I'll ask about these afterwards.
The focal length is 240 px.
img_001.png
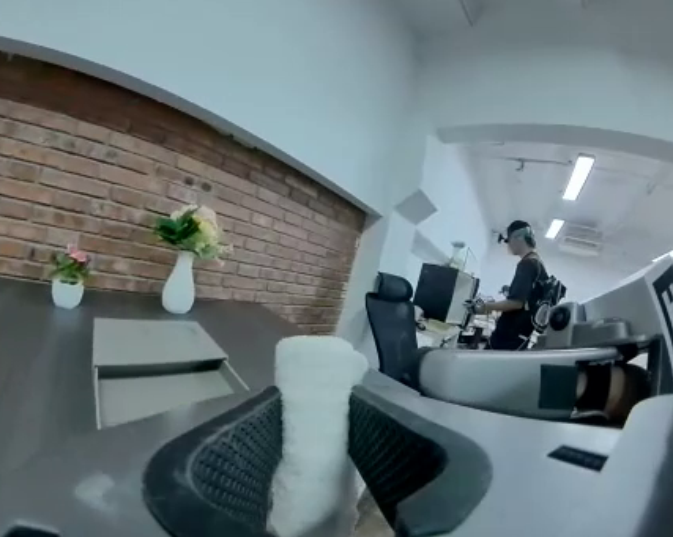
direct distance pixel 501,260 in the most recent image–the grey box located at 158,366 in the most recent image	586.8 cm
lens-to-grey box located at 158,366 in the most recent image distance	31.5 cm
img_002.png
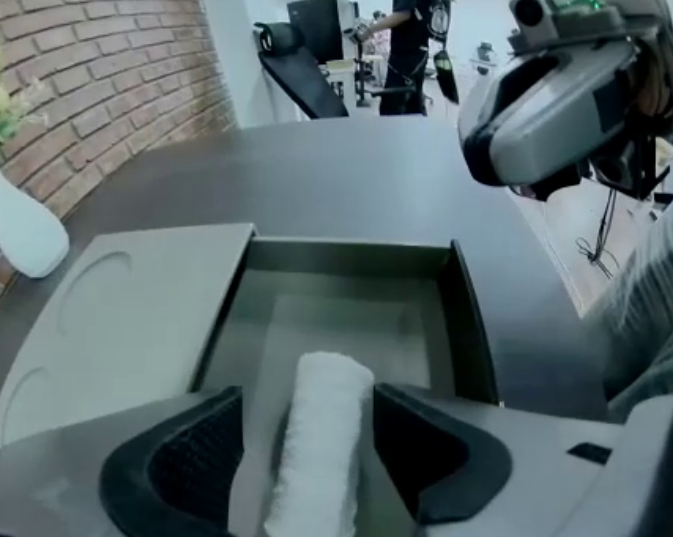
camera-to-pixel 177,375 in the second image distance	9.1 cm
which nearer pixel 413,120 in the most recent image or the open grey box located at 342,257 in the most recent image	the open grey box located at 342,257 in the most recent image
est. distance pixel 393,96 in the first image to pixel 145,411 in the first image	192.5 cm
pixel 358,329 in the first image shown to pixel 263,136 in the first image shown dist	123.1 cm
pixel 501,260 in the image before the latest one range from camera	470.6 cm
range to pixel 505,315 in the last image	16.1 cm
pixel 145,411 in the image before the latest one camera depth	24.4 cm
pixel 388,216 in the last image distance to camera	23.7 cm
